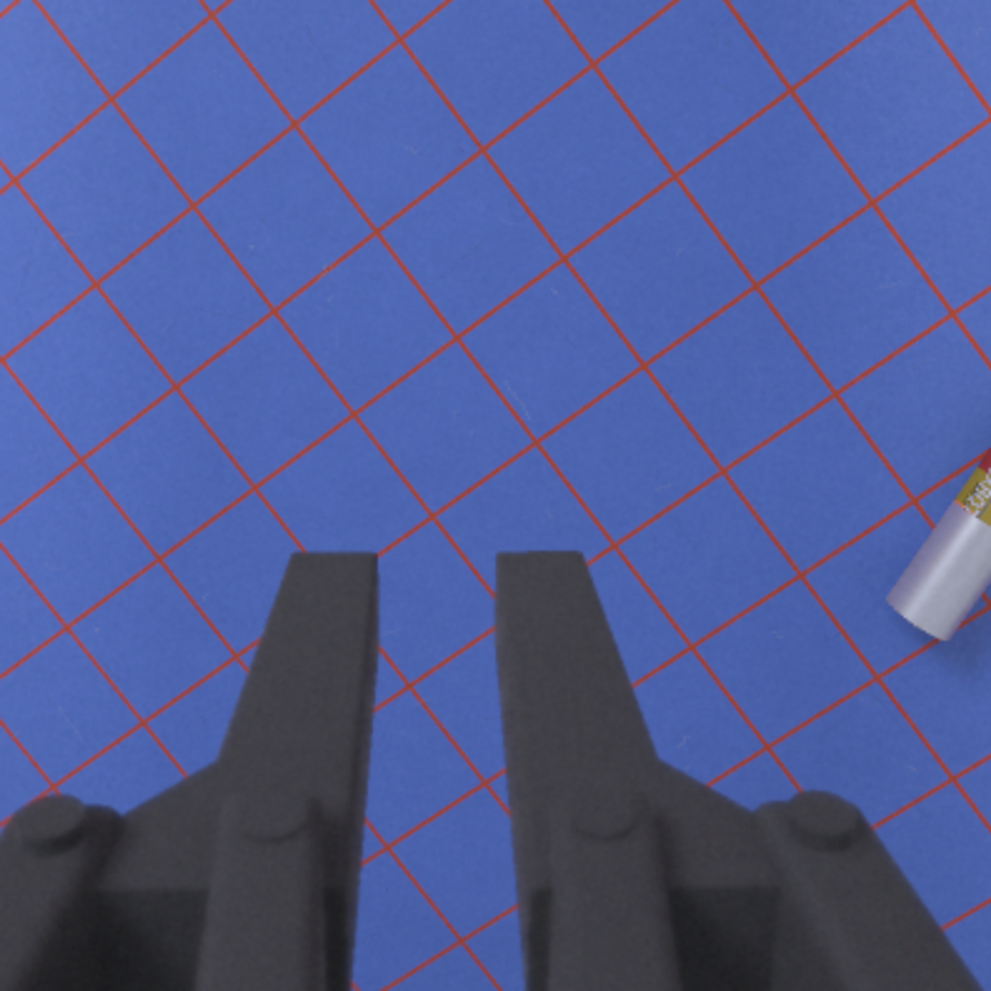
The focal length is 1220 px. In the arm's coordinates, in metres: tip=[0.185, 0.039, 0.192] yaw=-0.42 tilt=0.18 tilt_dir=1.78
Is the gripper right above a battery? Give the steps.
Battery: pixel (984, 524)
Going straight down, the gripper lands at: (524, 305)
Offset right in the image ≈ 0.134 m
Offset up in the image ≈ -0.060 m
Image right, in the arm's axes = (cos(yaw), sin(yaw)) = (cos(-0.42), sin(-0.42)) = (0.913, -0.408)
Image up, in the arm's axes = (-sin(yaw), cos(yaw)) = (0.408, 0.913)
Move = offset right × image right + offset up × image up = 0.134 × (0.913, -0.408) + (-0.060) × (0.408, 0.913) = (0.098, -0.109) m
New position = tip + move = (0.185, 0.039) + (0.098, -0.109) = (0.283, -0.070) m
Distance to move = √(0.098² + (-0.109)²) = 0.147 m
Lined up (within 0.02 m)? 0.147 ≥ 0.02, so no
